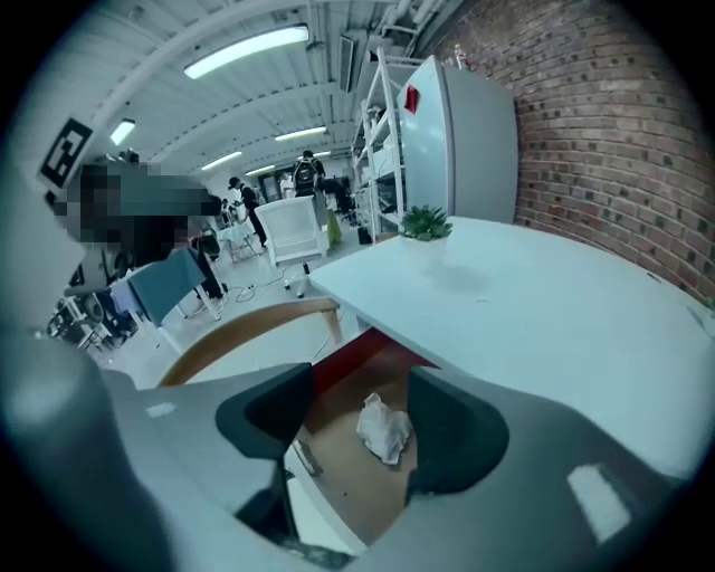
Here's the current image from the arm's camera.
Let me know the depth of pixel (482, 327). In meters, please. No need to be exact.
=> 0.12 m
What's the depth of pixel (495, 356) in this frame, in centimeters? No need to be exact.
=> 10 cm
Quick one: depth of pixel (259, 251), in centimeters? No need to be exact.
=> 308 cm
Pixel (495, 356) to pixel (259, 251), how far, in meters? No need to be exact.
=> 3.72 m
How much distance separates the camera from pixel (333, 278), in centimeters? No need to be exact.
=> 23 cm
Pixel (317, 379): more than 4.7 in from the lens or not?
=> yes
